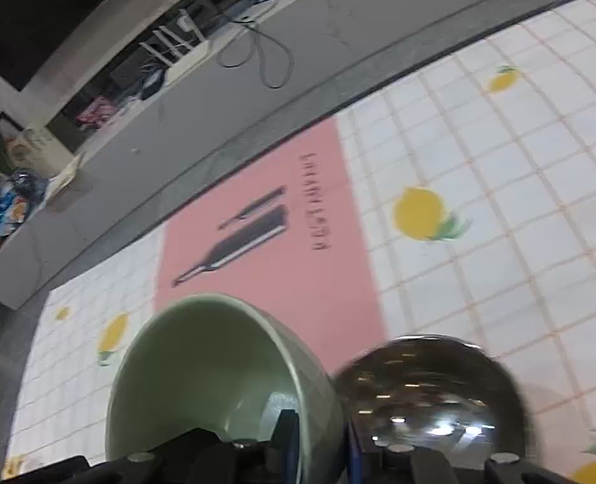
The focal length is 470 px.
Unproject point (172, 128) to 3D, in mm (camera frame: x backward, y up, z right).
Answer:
(-1592, 402, -434)

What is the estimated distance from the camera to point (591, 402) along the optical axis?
23.6cm

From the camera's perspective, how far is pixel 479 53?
0.495m

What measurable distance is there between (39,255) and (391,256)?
201.0 centimetres

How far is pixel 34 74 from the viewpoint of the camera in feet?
4.987

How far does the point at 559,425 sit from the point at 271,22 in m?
1.382

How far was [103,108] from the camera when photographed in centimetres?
177.4

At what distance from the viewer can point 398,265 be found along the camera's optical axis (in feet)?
1.274

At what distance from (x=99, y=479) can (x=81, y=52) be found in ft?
6.154

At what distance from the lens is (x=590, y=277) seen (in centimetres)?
28.1

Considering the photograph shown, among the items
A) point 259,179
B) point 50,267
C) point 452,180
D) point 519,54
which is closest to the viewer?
point 452,180

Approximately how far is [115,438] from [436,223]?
31.1 centimetres

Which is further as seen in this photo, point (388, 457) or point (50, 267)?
point (50, 267)

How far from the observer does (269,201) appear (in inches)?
21.69

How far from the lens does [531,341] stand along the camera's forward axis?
284 millimetres

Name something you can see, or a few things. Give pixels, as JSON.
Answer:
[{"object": "steel bowl", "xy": [434, 398]}]

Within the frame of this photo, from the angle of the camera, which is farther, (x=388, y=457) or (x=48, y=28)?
(x=48, y=28)

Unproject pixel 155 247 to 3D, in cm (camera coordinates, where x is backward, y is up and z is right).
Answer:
(-66.1, -0.4, -20.2)
